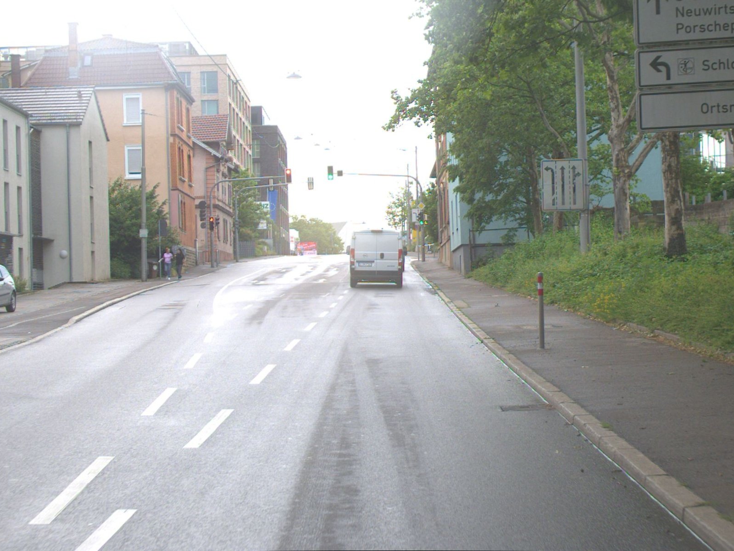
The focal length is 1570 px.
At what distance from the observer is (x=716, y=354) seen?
19434 mm

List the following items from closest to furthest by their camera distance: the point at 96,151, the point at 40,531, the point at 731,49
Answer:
the point at 40,531
the point at 731,49
the point at 96,151

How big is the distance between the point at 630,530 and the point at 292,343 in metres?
17.4

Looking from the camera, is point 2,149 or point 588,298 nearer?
point 588,298

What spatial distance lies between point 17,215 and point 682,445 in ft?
193

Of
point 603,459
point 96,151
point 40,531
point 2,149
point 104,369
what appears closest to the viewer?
point 40,531

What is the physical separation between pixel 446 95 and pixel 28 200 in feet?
72.1

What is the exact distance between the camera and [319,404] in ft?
52.4

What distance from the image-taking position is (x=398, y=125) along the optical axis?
63423mm

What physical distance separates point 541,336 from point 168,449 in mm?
13263

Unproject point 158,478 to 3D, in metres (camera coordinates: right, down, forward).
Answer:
(-1.41, 1.37, 10.68)

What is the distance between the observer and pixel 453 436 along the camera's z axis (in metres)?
13.2

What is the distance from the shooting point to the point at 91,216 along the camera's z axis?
249ft

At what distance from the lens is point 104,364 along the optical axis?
2156 centimetres

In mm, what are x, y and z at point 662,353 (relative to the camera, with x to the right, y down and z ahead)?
(3744, 983, 19879)

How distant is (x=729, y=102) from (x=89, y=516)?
11773 mm

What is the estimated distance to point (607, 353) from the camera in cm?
2088

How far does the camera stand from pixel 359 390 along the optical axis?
16.9 meters

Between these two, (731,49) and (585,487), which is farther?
(731,49)

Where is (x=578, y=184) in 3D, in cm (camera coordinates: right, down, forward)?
(619, -264, 4585)

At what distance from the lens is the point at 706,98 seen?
739 inches

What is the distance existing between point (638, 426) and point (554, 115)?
38911mm

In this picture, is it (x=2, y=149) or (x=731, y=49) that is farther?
(x=2, y=149)
